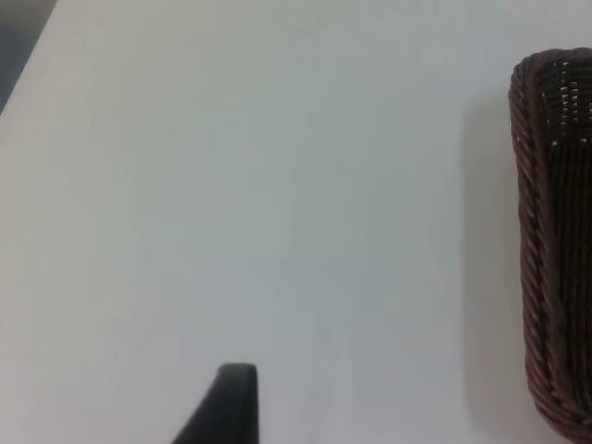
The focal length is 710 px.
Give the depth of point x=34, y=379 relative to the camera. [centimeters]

45.1 cm

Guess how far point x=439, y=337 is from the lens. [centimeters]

45.6 cm

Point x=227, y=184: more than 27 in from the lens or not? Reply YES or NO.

NO

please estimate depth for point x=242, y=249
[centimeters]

50.9 cm

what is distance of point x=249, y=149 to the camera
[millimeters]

572 mm

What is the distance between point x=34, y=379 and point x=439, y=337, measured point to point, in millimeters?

260 mm

